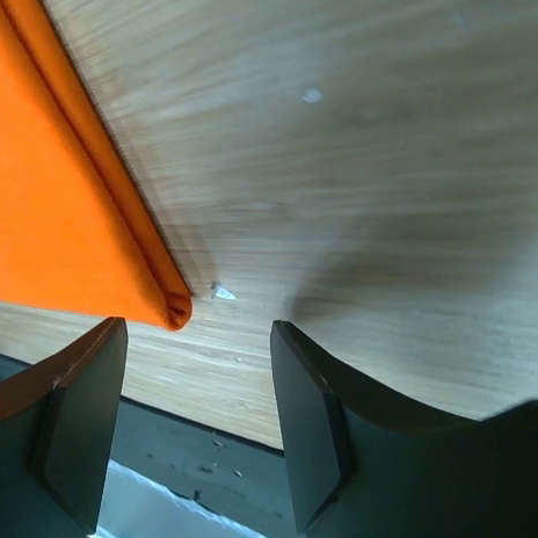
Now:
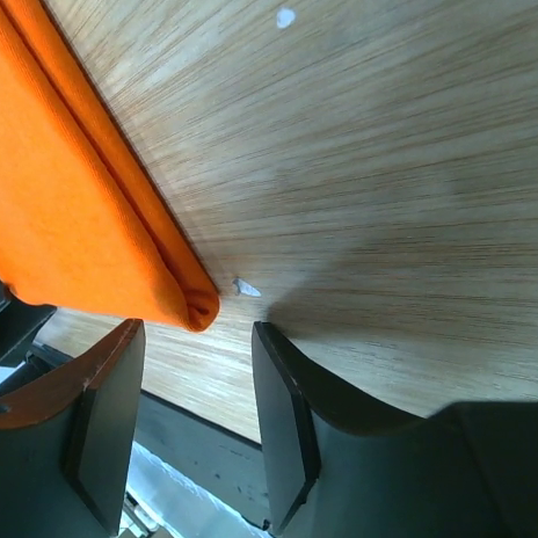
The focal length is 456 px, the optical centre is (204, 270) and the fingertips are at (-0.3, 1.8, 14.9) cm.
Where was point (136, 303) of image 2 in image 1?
[106, 302]
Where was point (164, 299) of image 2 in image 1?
[146, 302]
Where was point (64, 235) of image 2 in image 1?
[24, 235]
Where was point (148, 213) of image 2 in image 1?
[137, 224]
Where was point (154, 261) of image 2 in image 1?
[140, 267]
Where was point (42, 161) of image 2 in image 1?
[17, 163]
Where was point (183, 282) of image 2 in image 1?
[164, 287]
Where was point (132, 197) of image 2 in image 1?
[123, 209]
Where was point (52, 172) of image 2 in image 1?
[29, 174]
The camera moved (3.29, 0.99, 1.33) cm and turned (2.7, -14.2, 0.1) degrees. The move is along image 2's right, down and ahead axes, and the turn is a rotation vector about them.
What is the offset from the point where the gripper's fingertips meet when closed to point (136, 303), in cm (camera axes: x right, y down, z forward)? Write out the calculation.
In image 1: (106, 302)
Lens distortion: small
Without the rotation = (106, 302) rotated by (-2.7, 14.2, -0.1) degrees = (220, 323)
Disparity in x = 220 − 136 = 84 px
Pixels from centre = 220 − 204 = 16 px
Depth = (focal length × move right − pixels from centre × move ahead) / disparity = (456 × 3.29 − 16 × 1.33) / 84 = (1500.24 − 21.28) / 84 = 1478.96 / 84 = 17.6 cm
Right of the camera = (x − centre x) × depth / focal length = (136 − 204) × 17.6 / 456 = -2.6 cm
Down from the camera = (y − centre y) × depth / focal length = (303 − 270) × 17.6 / 456 = 1.3 cm
Offset = (right, down, depth) − fingertips = (-2.6, 1.3, 17.6) − (-0.3, 1.8, 14.9) = (-2.3, -0.5, 2.7) cm
If I closed now, would that point be between the fingertips? no
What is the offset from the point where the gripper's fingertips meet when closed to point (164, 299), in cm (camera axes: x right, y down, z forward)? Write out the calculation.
In image 1: (146, 302)
Lens distortion: small
Without the rotation = (146, 302) rotated by (-2.7, 14.2, -0.1) degrees = (260, 324)
Disparity in x = 260 − 164 = 96 px
Pixels from centre = 260 − 204 = 56 px
Depth = (focal length × move right − pixels from centre × move ahead) / disparity = (456 × 3.29 − 56 × 1.33) / 96 = (1500.24 − 74.48) / 96 = 1425.76 / 96 = 14.9 cm
Right of the camera = (x − centre x) × depth / focal length = (164 − 204) × 14.9 / 456 = -1.3 cm
Down from the camera = (y − centre y) × depth / focal length = (299 − 270) × 14.9 / 456 = 0.9 cm
Offset = (right, down, depth) − fingertips = (-1.3, 0.9, 14.9) − (-0.3, 1.8, 14.9) = (-1.0, -0.9, 0.0) cm
If I closed now, would that point be between the fingertips? maybe
